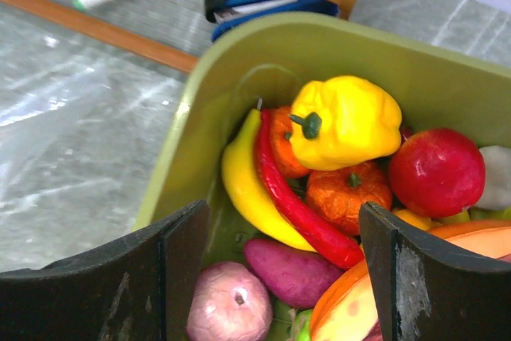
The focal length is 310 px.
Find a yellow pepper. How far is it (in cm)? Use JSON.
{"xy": [347, 121], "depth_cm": 21.5}
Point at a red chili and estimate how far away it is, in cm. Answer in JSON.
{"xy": [301, 210], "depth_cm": 25.6}
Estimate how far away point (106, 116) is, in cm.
34.2
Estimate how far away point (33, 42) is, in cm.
35.0
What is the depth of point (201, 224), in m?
0.14
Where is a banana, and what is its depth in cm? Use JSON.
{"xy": [245, 184], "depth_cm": 26.7}
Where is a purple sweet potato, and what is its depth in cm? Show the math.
Pixel: (290, 270)
Endpoints: (272, 292), (299, 250)
Size in pixels = √((299 − 272)² + (292 − 250)²) = 50 px
True size ≈ 4.3 cm
Depth = focal length × true size ÷ size in pixels = 310 × 4.3 ÷ 50 = 26.7 cm
